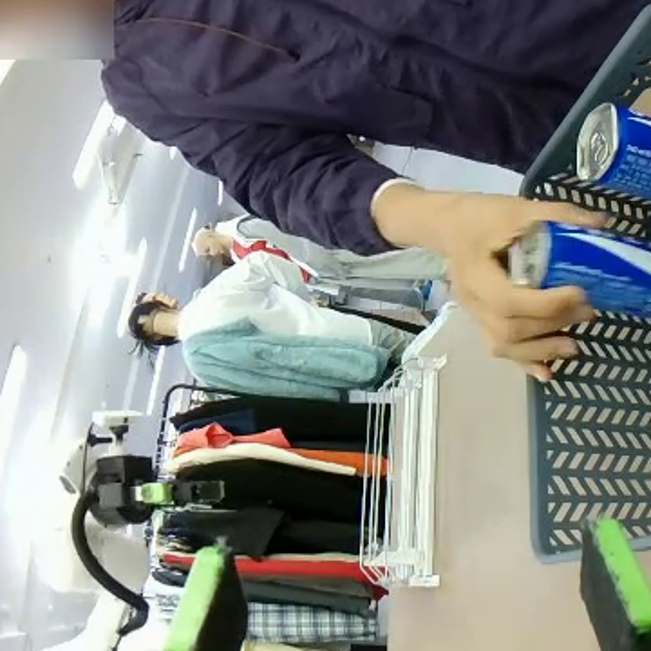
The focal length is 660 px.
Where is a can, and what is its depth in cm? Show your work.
Position in the image: (628, 273)
Edges: (605, 309), (622, 237)
Size in the image = √((622 - 605)² + (309 - 237)²) = 74 px
True size ≈ 5.4 cm
Depth = focal length × true size / size in the image = 660 × 5.4 / 74 = 48.2 cm
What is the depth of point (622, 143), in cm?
43.4
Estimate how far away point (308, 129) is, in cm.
71.2
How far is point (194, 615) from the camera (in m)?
0.108
